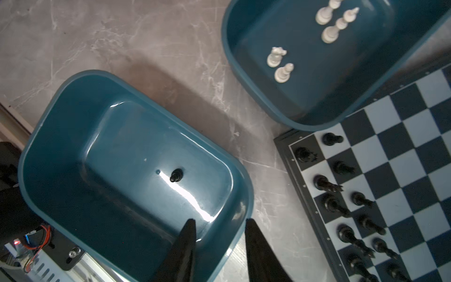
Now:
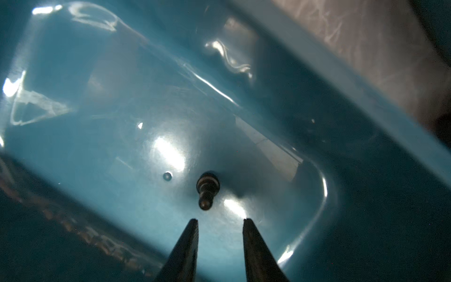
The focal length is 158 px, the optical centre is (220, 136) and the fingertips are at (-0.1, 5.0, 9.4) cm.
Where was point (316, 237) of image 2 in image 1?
[229, 204]
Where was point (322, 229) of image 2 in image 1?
[232, 198]
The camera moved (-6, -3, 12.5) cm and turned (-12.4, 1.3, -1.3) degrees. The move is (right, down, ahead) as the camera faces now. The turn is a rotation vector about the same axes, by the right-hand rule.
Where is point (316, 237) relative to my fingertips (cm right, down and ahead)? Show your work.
Same point in image 1: (229, 204)
Lens distortion: small
Corrected for the turn = (229, 204) rotated by (12.4, -1.3, 1.3) degrees = (224, 166)
Disparity in x = 224 - 316 = -92 px
Pixels from centre = 224 - 220 = 4 px
Depth = (focal length * move right - pixels from centre * move ahead) / disparity = (158 * (-6) - 4 * 12.5) / (-92) = (-948 - 50) / (-92) = -998 / (-92) = 10.8 cm
Right of the camera ≈ 6.6 cm
Down from the camera ≈ 6.5 cm
From the fingertips = (right, down, depth) - fingertips = (6.6, 6.5, 10.8) - (-0.1, 5.0, 9.4) = (6.7, 1.5, 1.4) cm
Between the fingers? no
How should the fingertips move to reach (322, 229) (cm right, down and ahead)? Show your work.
Same point in image 1: (232, 198)
Lens distortion: small
Corrected for the turn = (232, 198) rotated by (12.4, -1.3, 1.3) degrees = (227, 161)
Disparity in x = 227 - 322 = -95 px
Pixels from centre = 227 - 220 = 7 px
Depth = (focal length * move right - pixels from centre * move ahead) / disparity = (158 * (-6) - 7 * 12.5) / (-95) = (-948 - 87.5) / (-95) = -1035.5 / (-95) = 10.9 cm
Right of the camera ≈ 7.1 cm
Down from the camera ≈ 6.0 cm
From the fingertips = (right, down, depth) - fingertips = (7.1, 6.0, 10.9) - (-0.1, 5.0, 9.4) = (7.2, 1.0, 1.5) cm
Between the fingers? no
